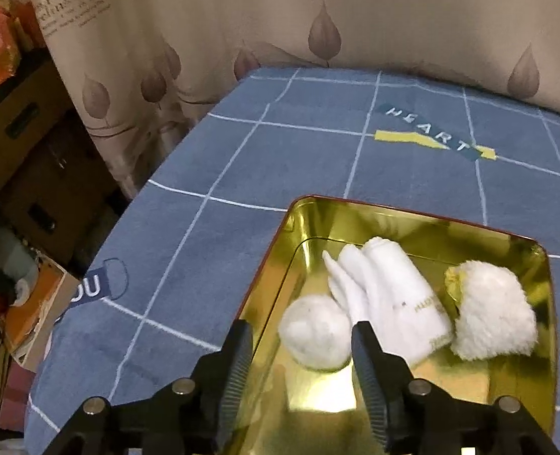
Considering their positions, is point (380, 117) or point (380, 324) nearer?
point (380, 324)

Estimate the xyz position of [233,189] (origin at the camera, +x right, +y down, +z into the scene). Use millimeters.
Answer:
(-44, -36, 286)

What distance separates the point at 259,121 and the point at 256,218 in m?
0.149

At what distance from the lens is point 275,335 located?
186 millimetres

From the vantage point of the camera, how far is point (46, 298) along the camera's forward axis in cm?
59.7

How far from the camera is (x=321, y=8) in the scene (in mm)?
343

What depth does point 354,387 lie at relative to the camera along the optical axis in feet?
0.527

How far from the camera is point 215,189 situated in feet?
0.947

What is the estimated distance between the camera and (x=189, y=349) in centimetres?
19.7

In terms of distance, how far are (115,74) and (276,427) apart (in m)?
0.578

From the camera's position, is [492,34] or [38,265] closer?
[492,34]

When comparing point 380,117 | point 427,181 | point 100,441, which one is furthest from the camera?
point 380,117

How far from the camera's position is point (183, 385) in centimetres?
7.6

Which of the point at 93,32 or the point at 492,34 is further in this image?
the point at 93,32

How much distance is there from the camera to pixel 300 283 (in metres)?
0.208

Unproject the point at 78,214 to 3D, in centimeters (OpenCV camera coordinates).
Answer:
(-52.3, -4.0, 67.3)

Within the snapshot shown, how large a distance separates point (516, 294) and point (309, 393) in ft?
0.435

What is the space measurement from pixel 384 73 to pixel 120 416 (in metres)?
0.465

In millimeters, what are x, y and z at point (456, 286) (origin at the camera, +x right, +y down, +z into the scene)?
(100, 33, 153)

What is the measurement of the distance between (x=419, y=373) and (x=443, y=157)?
0.211 metres

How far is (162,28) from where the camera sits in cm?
38.5

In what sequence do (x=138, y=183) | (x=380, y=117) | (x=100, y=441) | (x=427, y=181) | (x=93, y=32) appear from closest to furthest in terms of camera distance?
(x=100, y=441) → (x=427, y=181) → (x=380, y=117) → (x=93, y=32) → (x=138, y=183)

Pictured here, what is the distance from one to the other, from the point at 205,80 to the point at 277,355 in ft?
1.536
